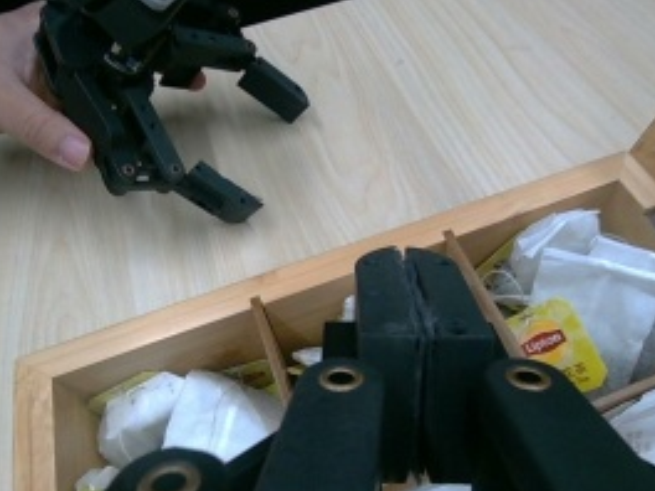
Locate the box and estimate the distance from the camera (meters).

(202, 331), 0.18 meters

